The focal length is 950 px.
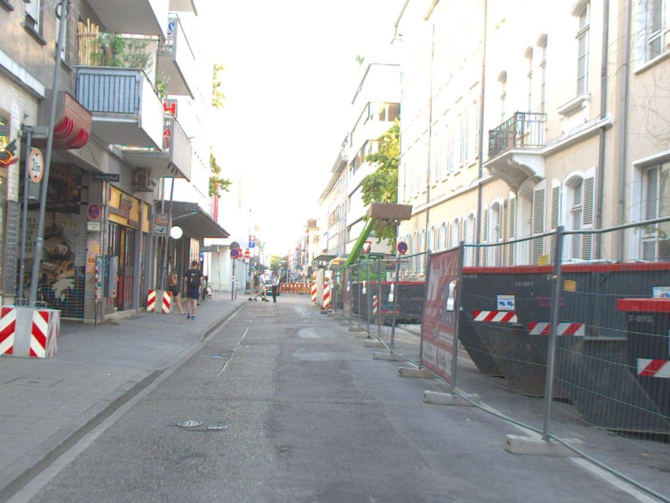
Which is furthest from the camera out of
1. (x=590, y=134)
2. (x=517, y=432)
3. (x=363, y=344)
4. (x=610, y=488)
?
(x=363, y=344)

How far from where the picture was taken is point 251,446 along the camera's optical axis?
855 cm

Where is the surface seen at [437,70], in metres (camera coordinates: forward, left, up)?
(44.77, -4.76, 8.08)

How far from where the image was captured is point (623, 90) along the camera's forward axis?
67.0ft

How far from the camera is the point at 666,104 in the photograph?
1837cm

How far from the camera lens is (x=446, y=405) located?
478 inches

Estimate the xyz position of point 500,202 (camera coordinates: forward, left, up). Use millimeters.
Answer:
(30844, -5328, 1513)

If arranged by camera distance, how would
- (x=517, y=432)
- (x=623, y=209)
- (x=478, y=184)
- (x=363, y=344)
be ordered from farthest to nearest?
1. (x=478, y=184)
2. (x=363, y=344)
3. (x=623, y=209)
4. (x=517, y=432)

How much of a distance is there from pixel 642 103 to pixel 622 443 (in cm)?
1132

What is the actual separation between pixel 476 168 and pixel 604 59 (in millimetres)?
13598

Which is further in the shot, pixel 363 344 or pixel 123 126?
pixel 363 344

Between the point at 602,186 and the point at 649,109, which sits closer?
the point at 649,109

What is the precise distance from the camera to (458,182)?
126 ft

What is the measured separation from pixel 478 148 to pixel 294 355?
1655 cm

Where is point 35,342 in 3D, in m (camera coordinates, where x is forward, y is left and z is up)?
(15.01, 4.80, -1.38)

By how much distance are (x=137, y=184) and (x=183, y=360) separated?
39.5ft

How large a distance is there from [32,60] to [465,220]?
2261 cm

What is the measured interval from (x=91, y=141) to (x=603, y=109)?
36.6 ft

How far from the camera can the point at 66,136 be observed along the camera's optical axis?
58.9ft

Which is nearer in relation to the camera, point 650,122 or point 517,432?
point 517,432

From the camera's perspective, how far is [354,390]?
13.2m

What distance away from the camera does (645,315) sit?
23.3 feet

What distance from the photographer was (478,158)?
113 ft
